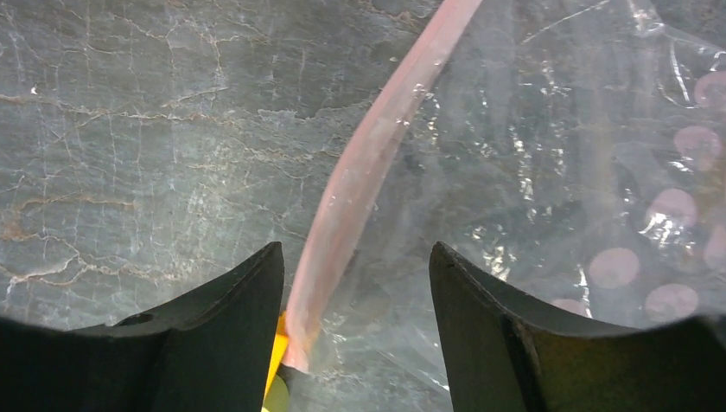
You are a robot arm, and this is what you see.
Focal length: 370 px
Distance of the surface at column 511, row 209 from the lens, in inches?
8.4 in.
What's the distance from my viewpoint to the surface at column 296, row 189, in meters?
0.206 m.
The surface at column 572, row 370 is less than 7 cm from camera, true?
Yep.
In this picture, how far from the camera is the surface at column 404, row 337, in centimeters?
21.9 cm.
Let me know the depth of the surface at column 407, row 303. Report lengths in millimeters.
217 mm.
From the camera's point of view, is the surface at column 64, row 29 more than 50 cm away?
Nope.
